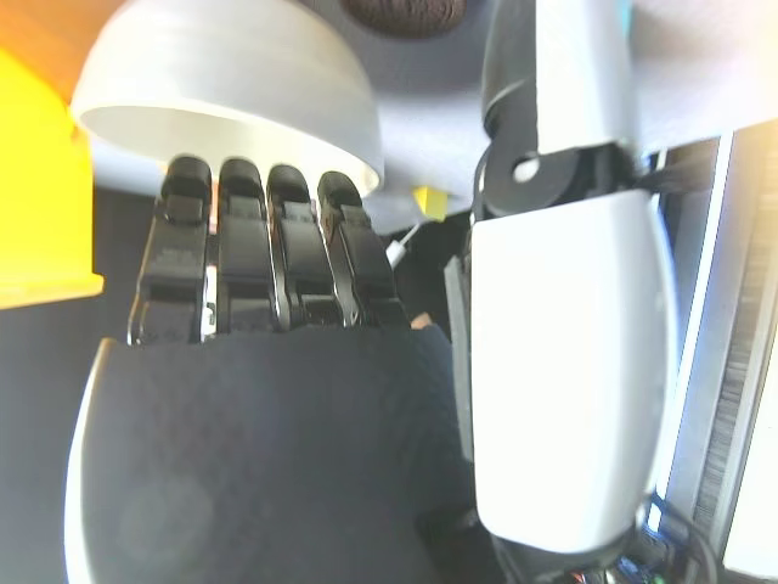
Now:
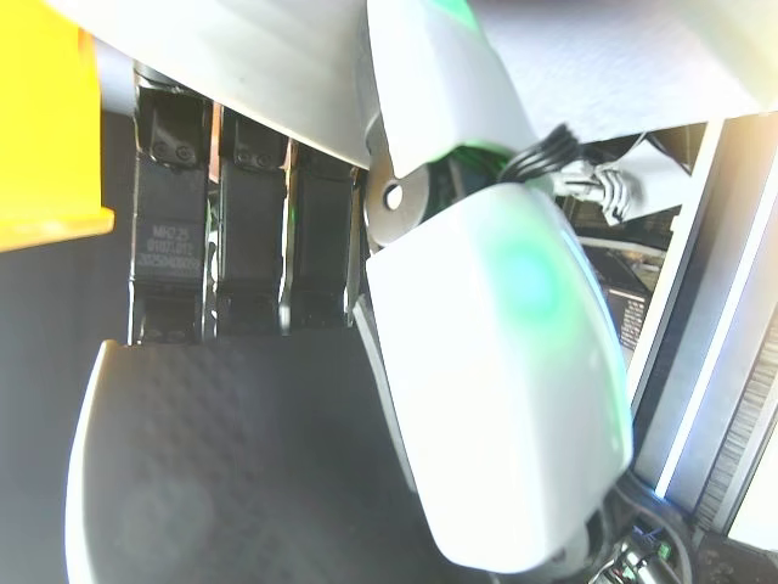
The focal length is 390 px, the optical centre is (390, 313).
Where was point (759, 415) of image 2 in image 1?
[733, 434]
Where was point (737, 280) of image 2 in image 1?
[696, 304]
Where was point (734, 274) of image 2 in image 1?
[693, 299]
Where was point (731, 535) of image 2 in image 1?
[725, 562]
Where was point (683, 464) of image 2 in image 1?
[671, 491]
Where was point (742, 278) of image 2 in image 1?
[700, 302]
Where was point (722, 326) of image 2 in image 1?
[689, 350]
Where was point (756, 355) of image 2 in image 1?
[722, 376]
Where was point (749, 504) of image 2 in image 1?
[738, 527]
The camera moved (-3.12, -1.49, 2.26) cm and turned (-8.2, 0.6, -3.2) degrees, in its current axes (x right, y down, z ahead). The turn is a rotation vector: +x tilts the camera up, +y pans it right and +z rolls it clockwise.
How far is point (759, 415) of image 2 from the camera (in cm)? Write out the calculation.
Same point in image 1: (733, 434)
Lens distortion: too large to triangulate
Depth by eye ≈ 34.7 cm
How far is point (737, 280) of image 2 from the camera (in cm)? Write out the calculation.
Same point in image 1: (696, 304)
Lens distortion: too large to triangulate
Depth by eye ≈ 38.9 cm
